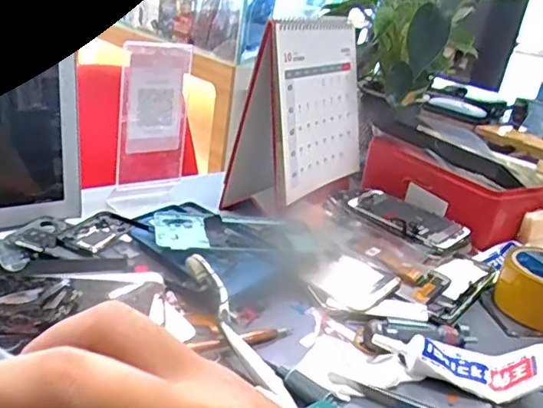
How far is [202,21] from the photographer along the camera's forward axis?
247.7 centimetres

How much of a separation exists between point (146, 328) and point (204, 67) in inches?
91.48

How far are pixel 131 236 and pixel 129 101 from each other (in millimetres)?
152

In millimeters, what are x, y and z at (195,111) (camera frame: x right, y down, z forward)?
(-327, -396, 2449)

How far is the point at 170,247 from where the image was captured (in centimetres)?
53.7

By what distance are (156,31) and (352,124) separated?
215.8cm

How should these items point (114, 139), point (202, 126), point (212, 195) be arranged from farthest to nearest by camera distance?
point (202, 126) → point (212, 195) → point (114, 139)

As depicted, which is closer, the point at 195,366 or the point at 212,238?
the point at 195,366

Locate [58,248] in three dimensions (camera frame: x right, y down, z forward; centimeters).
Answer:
(-19.3, 4.1, 51.9)

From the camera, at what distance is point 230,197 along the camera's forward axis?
0.700 meters

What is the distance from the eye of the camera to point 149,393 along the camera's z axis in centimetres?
17.0

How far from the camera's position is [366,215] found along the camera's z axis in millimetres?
667

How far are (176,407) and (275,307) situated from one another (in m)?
0.346

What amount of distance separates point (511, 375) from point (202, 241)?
29.4 centimetres

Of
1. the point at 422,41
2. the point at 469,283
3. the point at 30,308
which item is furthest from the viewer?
the point at 422,41

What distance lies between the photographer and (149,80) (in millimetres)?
628

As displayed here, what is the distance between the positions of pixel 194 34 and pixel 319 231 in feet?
6.912

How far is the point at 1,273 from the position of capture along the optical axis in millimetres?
449

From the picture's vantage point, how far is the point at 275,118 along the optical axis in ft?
2.109

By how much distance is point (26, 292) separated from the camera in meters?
0.425

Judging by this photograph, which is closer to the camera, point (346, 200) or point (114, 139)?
point (114, 139)

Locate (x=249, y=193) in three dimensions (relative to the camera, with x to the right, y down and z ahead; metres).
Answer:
(-0.026, -0.012, 0.686)

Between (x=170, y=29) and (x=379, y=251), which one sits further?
(x=170, y=29)
